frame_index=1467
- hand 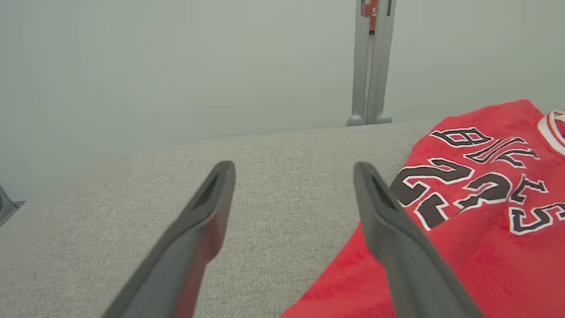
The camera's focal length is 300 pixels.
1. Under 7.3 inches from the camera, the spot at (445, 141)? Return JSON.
{"answer": false}
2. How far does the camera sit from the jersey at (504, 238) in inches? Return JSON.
{"answer_in": 8.3}
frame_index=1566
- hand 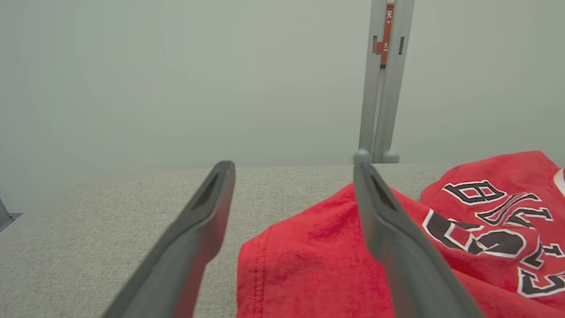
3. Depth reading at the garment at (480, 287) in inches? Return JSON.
{"answer_in": 7.3}
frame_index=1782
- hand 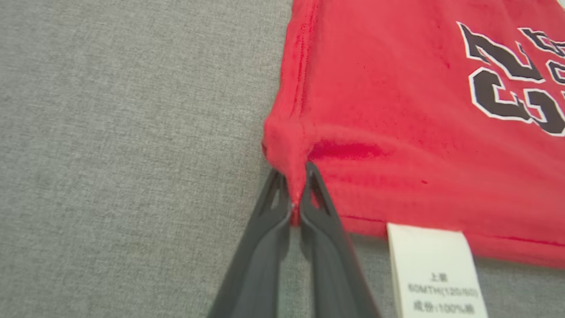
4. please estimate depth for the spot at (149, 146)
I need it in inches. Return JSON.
{"answer_in": 6.2}
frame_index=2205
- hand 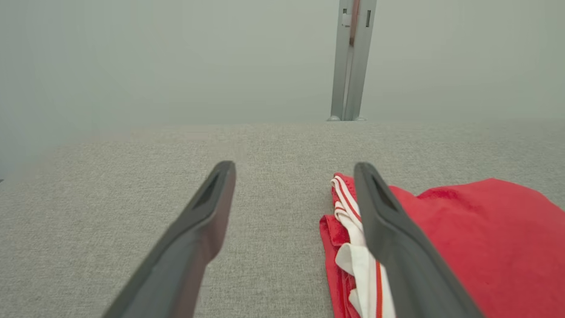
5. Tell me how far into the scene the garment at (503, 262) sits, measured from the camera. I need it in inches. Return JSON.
{"answer_in": 7.8}
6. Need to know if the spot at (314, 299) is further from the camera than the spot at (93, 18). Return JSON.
{"answer": false}
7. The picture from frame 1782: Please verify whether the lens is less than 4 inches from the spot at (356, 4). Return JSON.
{"answer": false}
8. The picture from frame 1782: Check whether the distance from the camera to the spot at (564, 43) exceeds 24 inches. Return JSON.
{"answer": false}
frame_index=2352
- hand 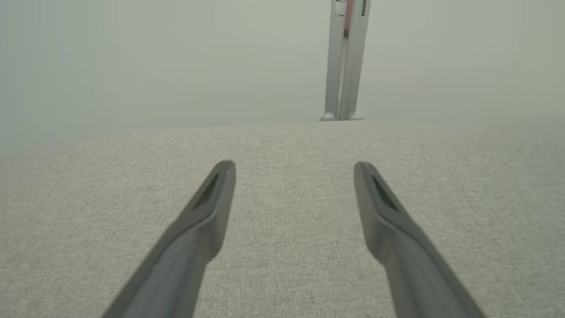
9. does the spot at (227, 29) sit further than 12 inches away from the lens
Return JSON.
{"answer": true}
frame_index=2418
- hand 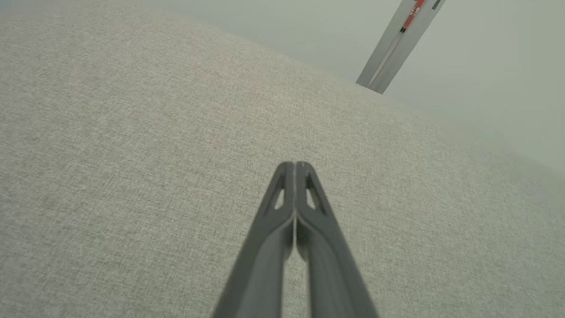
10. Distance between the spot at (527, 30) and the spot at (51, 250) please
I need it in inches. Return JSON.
{"answer_in": 34.1}
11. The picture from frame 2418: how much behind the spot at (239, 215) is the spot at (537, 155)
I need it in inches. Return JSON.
{"answer_in": 23.8}
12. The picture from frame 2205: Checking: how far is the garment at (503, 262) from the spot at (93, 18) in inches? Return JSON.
{"answer_in": 32.3}
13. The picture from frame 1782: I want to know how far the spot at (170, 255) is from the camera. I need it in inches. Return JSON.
{"answer_in": 5.6}
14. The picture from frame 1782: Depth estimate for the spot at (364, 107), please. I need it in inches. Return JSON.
{"answer_in": 7.2}
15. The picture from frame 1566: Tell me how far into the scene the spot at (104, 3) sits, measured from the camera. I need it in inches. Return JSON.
{"answer_in": 22.8}
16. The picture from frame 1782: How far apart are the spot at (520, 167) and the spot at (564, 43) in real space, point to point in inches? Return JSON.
{"answer_in": 7.4}
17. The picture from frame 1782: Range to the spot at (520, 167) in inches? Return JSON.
{"answer_in": 7.2}
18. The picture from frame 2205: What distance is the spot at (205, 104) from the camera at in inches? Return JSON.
{"answer_in": 30.1}
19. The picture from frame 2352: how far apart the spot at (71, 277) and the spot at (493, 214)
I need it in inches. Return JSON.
{"answer_in": 13.3}
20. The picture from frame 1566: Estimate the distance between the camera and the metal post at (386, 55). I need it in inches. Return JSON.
{"answer_in": 24.5}
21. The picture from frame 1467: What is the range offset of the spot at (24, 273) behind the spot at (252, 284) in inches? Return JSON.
{"answer_in": 1.4}
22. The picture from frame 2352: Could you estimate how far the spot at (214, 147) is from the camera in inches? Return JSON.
{"answer_in": 14.2}
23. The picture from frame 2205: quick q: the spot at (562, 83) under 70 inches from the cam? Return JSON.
{"answer": true}
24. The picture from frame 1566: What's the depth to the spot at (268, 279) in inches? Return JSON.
{"answer_in": 7.8}
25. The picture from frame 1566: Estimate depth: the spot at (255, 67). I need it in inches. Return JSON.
{"answer_in": 25.1}
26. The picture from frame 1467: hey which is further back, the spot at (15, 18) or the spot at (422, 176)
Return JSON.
{"answer": "spot at (15, 18)"}
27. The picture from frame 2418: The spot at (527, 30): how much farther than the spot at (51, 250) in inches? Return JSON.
{"answer_in": 18.1}
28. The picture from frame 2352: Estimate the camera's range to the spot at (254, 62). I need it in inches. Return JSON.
{"answer_in": 26.2}
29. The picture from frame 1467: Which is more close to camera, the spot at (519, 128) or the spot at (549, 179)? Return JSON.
{"answer": "spot at (549, 179)"}
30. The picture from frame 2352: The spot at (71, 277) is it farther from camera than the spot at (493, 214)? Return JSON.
{"answer": false}
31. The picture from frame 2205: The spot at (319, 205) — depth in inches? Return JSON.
{"answer_in": 11.5}
